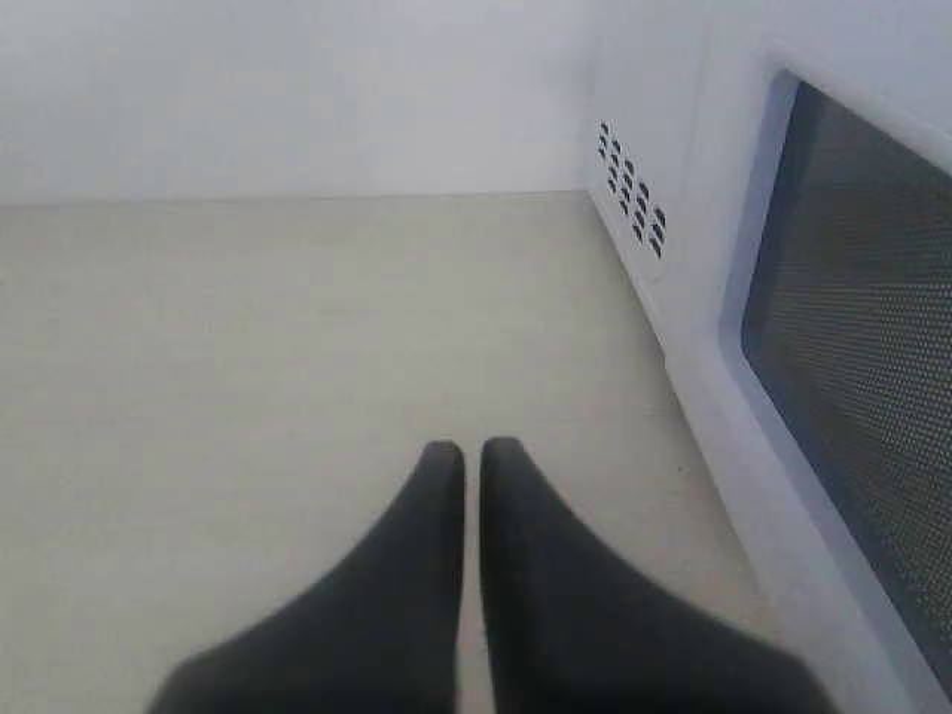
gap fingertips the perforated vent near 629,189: 38 cm
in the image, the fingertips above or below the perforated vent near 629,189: below
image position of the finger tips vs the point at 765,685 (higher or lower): higher
